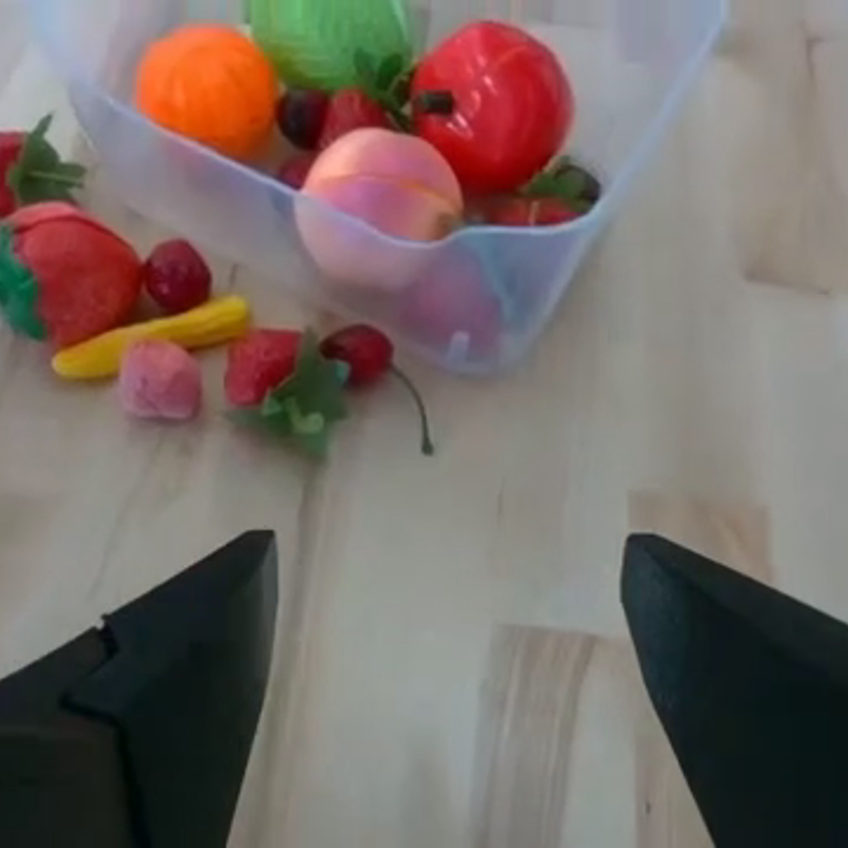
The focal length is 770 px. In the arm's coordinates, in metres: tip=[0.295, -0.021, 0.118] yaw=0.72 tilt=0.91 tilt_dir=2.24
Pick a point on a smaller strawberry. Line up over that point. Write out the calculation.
Smaller strawberry: pixel (12, 170)
Where the gripper would land: (398, 729)
Gap right in the image ≈ -0.134 m
Gap up in the image ≈ 0.175 m
Image right, in the arm's axes = (cos(yaw), sin(yaw)) = (cos(0.72), sin(0.72)) = (0.752, 0.659)
Image up, in the arm's axes = (-sin(yaw), cos(yaw)) = (-0.659, 0.752)
Move = gap right * image right + gap up * image up = -0.134 * (0.752, 0.659) + 0.175 * (-0.659, 0.752) = (-0.216, 0.043) m
Target = tip + move = (0.295, -0.021) + (-0.216, 0.043) = (0.079, 0.022) m
Length of the move = sqrt((-0.216)^2 + 0.043^2) = 0.220 m
Lined up before the move (within 0.02 m)? 0.220 >= 0.02, so no
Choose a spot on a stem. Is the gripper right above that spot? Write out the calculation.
Stem: pixel (425, 432)
Where the gripper would land: (398, 729)
Gap right in the image ≈ 0.009 m
Gap up in the image ≈ 0.089 m
Image right, in the arm's axes = (cos(yaw), sin(yaw)) = (cos(0.72), sin(0.72)) = (0.752, 0.659)
Image up, in the arm's axes = (-sin(yaw), cos(yaw)) = (-0.659, 0.752)
Move = gap right * image right + gap up * image up = 0.009 * (0.752, 0.659) + 0.089 * (-0.659, 0.752) = (-0.052, 0.073) m
Target = tip + move = (0.295, -0.021) + (-0.052, 0.073) = (0.243, 0.052) m
Length of the move = sqrt((-0.052)^2 + 0.073^2) = 0.090 m
Lined up (within 0.02 m)? 0.090 >= 0.02, so no
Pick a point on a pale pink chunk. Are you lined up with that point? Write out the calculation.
Pale pink chunk: pixel (159, 380)
Where the gripper would land: (398, 729)
Gap right in the image ≈ -0.074 m
Gap up in the image ≈ 0.097 m
Image right, in the arm's axes = (cos(yaw), sin(yaw)) = (cos(0.72), sin(0.72)) = (0.752, 0.659)
Image up, in the arm's axes = (-sin(yaw), cos(yaw)) = (-0.659, 0.752)
Move = gap right * image right + gap up * image up = -0.074 * (0.752, 0.659) + 0.097 * (-0.659, 0.752) = (-0.120, 0.024) m
Target = tip + move = (0.295, -0.021) + (-0.120, 0.024) = (0.175, 0.003) m
Length of the move = sqrt((-0.120)^2 + 0.024^2) = 0.122 m
Lined up (within 0.02 m)? 0.122 >= 0.02, so no
